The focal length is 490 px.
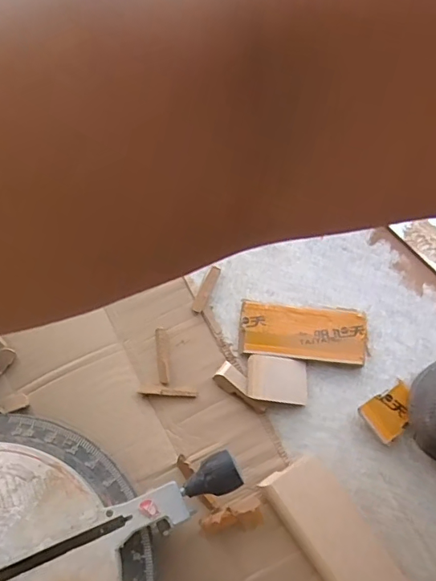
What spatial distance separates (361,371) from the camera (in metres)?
0.579

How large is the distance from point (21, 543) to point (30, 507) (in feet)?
0.104

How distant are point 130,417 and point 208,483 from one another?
136 millimetres

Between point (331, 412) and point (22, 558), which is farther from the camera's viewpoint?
point (331, 412)

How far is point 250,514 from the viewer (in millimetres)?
488

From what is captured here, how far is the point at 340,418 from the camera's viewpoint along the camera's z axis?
55.8cm

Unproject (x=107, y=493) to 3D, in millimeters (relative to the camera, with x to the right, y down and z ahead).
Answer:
(-111, 207, 463)

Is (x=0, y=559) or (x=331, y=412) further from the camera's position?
(x=331, y=412)

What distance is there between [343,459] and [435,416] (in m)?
0.107

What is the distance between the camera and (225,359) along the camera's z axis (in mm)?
579

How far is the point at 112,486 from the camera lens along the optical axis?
467mm

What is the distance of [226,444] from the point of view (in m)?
0.536

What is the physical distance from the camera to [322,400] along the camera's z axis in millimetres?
567

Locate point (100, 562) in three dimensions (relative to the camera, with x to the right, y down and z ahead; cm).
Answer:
(-10.7, 24.9, 41.2)

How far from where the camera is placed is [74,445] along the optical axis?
1.576 ft

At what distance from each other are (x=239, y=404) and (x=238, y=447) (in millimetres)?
48

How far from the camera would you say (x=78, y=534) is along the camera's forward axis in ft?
1.385

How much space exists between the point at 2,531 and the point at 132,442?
157mm

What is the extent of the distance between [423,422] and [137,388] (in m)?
0.311

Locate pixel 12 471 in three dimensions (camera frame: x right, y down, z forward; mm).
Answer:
(-197, 177, 440)
